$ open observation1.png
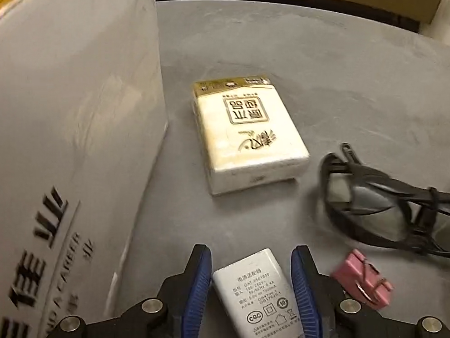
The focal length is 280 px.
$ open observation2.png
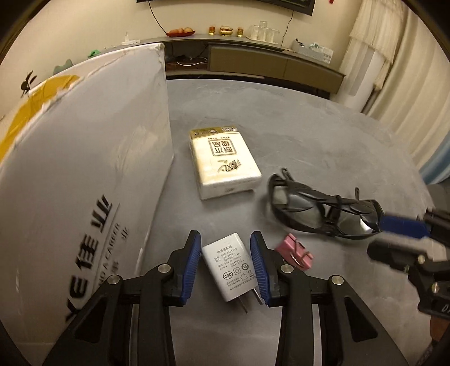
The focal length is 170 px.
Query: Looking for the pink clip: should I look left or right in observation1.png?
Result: right
